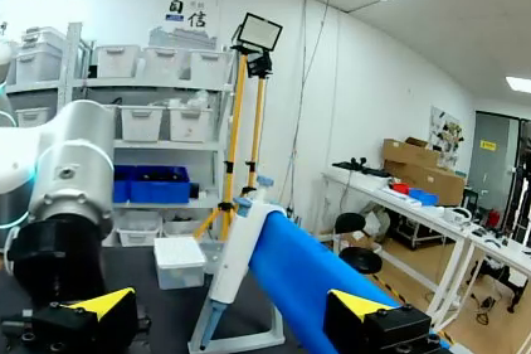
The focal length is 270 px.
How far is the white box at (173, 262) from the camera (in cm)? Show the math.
Physical size ≈ 10.7 cm
Edges: (156, 264), (206, 261)
Apparent size = √((206 - 156)² + (264 - 261)²) = 50 px
Distance from the camera = focal length · physical size / apparent size = 270 · 10.7 / 50 = 57.8 cm
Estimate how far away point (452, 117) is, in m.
3.224
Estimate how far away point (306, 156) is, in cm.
266.0
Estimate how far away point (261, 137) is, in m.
2.449
